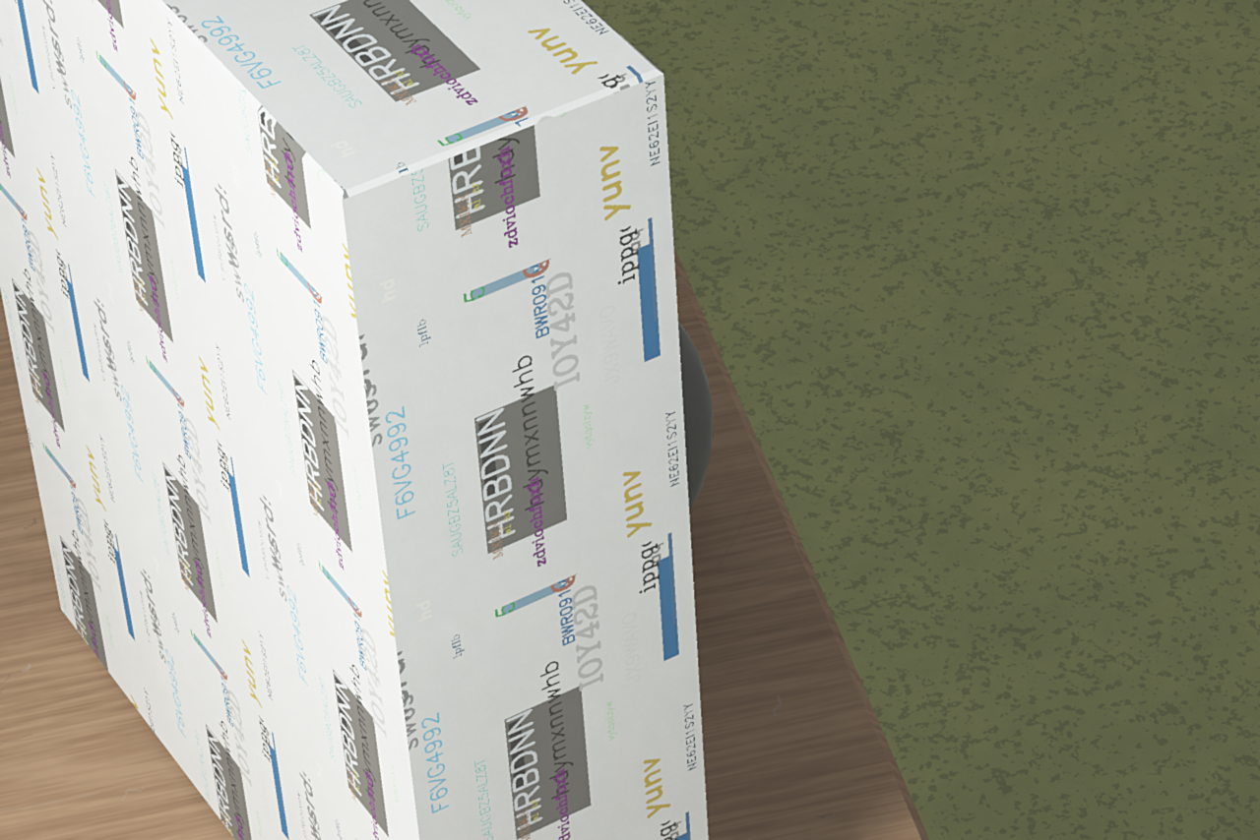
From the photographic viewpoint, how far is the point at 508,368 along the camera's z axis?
63.2 centimetres

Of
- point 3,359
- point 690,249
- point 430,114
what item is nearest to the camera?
point 430,114

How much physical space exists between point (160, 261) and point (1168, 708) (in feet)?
4.825

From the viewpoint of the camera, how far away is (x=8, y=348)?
2.952 feet

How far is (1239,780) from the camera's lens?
2063 mm

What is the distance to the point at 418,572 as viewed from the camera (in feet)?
2.120

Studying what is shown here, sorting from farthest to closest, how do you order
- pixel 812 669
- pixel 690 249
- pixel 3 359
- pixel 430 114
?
pixel 690 249, pixel 3 359, pixel 812 669, pixel 430 114

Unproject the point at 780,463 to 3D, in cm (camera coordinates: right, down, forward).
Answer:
(8.1, 2.4, 226.5)

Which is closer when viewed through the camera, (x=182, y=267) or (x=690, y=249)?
(x=182, y=267)

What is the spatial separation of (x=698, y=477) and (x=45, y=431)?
0.410ft

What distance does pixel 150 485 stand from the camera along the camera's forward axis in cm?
74.2

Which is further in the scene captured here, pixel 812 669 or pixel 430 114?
pixel 812 669

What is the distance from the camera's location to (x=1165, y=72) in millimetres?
2524

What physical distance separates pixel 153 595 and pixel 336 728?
83 millimetres

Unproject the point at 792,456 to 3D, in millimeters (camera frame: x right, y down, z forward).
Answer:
(88, 20, 2269)

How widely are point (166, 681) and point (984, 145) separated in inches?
68.24

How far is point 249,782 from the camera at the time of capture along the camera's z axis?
75.8 centimetres

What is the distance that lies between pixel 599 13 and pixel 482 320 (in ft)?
6.542

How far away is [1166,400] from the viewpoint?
7.508 feet

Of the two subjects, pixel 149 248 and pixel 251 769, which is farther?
pixel 251 769

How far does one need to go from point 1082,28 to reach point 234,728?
186.7cm

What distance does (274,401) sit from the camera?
66.0 cm

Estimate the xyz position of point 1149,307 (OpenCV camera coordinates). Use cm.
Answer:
(29.1, -6.3, 235.2)
